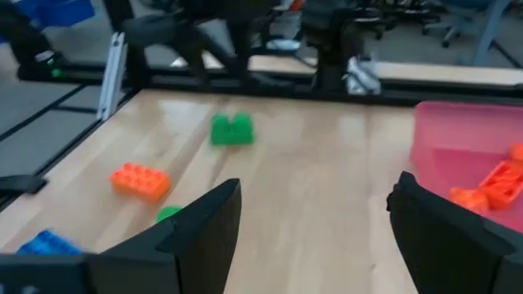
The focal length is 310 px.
TCP lateral offset to the orange block at (137, 180) - 18 centimeters left
end effector tip to the green block at (230, 134) distance - 33 centimeters
camera range to the orange block at (137, 180) - 36 centimeters
